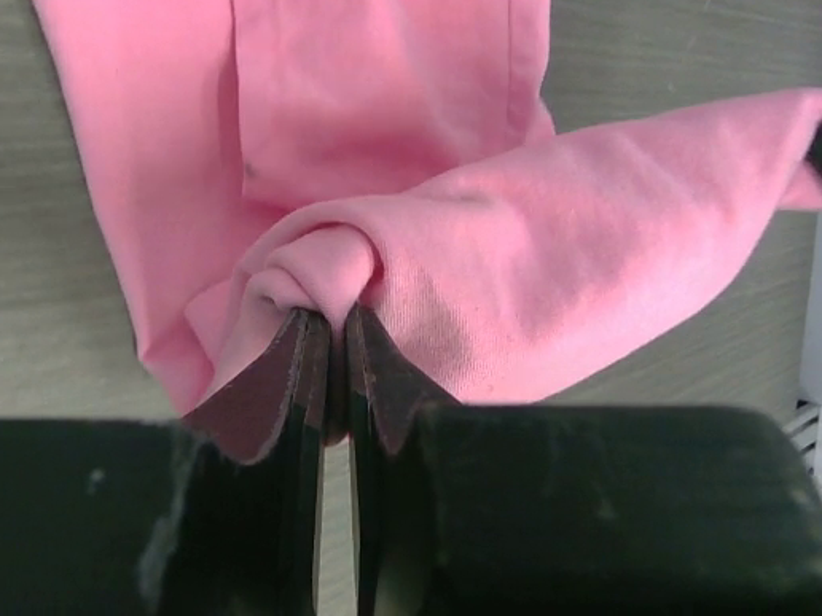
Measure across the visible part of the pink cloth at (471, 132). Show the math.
Actual size ≈ 23.9 cm
Edges: (75, 132), (813, 132)
Apparent size = 813 - 75 = 738 px
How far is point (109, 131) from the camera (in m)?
0.221
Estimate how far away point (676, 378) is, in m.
0.481
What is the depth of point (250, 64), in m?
0.243
